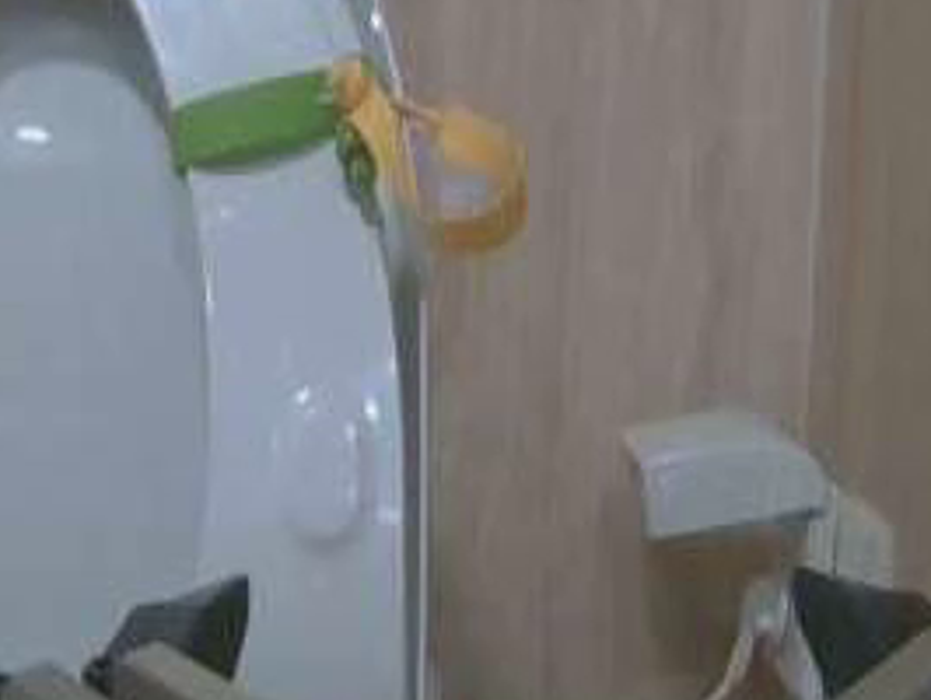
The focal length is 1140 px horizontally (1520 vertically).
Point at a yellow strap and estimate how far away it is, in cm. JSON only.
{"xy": [484, 148], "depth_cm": 48.6}
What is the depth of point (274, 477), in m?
0.46
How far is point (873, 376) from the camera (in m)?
0.73
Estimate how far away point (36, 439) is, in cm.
52.1
